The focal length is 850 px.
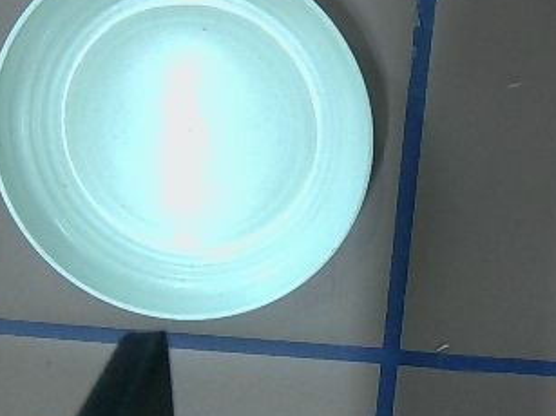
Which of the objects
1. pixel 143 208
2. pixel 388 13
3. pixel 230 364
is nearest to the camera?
pixel 388 13

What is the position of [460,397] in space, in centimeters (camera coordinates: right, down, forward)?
(10.8, 11.1, 49.9)

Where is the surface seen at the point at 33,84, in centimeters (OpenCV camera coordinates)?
(-12.6, -6.5, 44.9)

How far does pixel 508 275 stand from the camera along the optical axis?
473 millimetres

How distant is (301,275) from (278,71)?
11.0 centimetres

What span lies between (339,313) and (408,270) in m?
0.047

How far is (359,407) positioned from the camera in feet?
1.668

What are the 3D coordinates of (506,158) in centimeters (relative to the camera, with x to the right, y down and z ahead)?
(12.4, -2.7, 45.1)

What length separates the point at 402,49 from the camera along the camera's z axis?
0.438 metres

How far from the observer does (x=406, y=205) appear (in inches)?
18.33

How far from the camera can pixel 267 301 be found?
0.465m

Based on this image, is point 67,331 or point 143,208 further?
point 67,331

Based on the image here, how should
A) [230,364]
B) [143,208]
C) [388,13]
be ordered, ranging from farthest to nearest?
[230,364], [143,208], [388,13]

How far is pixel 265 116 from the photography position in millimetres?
450

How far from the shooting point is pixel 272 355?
0.503 m

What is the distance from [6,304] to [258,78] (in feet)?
0.656

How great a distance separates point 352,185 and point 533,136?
0.334ft

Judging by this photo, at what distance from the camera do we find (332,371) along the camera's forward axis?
502 millimetres

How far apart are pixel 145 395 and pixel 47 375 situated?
41.0 centimetres

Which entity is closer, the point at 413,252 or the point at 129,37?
the point at 129,37

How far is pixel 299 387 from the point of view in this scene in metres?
0.508

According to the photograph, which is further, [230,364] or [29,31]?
[230,364]

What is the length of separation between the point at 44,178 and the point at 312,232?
0.145m
